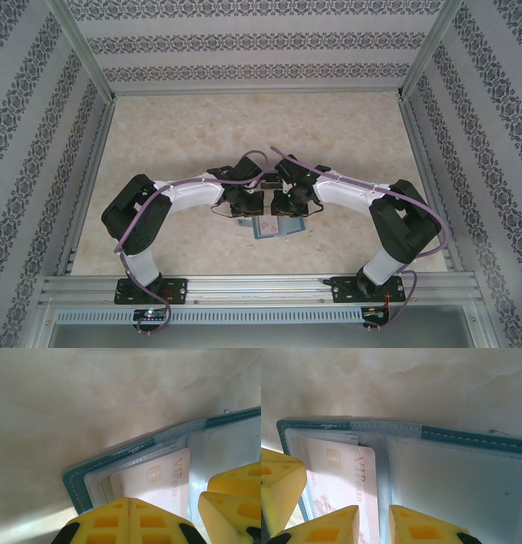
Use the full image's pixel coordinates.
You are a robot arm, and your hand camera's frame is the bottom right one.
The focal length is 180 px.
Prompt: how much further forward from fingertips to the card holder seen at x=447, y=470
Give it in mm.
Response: around 8 millimetres

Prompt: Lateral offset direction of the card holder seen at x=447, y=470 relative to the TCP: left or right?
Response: right

